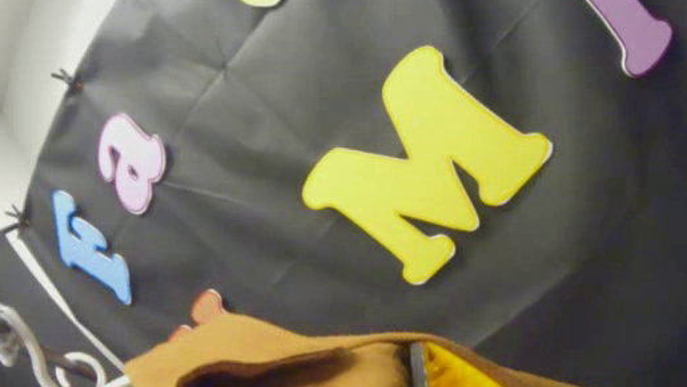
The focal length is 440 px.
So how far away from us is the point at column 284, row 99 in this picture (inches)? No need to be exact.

29 inches

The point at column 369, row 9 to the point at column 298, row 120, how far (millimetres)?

256 millimetres

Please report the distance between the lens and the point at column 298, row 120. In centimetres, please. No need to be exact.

74 centimetres

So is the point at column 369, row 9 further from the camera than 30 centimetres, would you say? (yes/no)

yes

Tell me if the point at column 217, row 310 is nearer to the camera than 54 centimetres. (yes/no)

no

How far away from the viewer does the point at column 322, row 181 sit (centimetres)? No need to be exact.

74 centimetres

